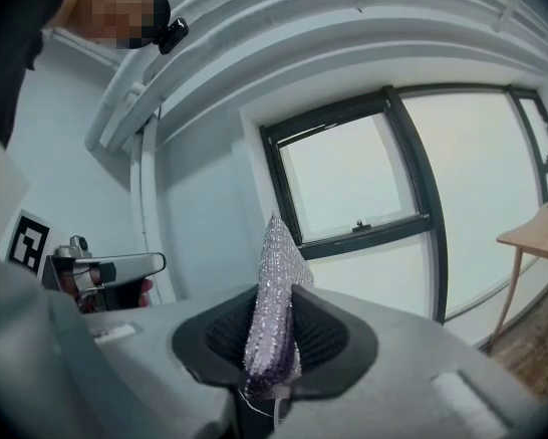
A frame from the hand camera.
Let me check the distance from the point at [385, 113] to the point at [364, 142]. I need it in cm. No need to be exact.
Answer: ~25 centimetres
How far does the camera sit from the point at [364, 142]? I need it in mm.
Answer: ~802 millimetres
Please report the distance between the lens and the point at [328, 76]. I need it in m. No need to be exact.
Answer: ~0.57 metres
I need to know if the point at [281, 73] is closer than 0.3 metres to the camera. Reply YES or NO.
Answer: NO
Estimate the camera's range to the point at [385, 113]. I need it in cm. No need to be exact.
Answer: ~69 centimetres
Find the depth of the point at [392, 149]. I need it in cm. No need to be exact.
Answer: ~74 centimetres
